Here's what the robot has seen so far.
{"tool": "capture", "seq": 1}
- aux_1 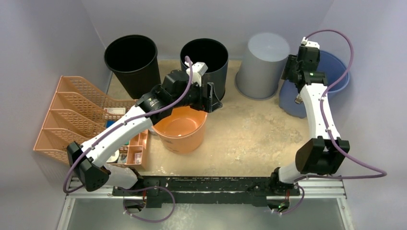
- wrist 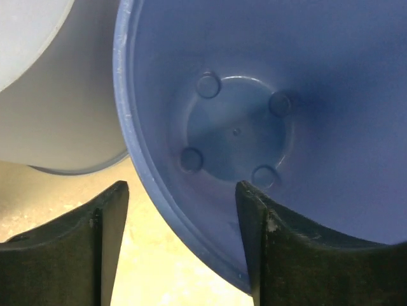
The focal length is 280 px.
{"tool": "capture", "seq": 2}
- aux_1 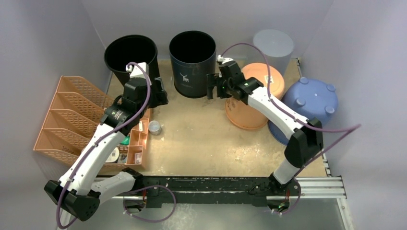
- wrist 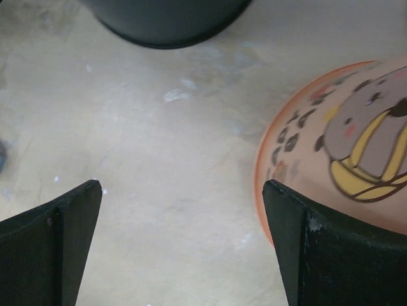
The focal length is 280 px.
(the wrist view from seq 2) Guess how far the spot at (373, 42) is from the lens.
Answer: About 29.7 centimetres
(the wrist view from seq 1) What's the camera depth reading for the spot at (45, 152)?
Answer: About 21.4 centimetres
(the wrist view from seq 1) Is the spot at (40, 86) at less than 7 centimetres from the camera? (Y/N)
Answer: N
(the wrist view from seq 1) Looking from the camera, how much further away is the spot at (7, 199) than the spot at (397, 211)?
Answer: About 16.8 centimetres
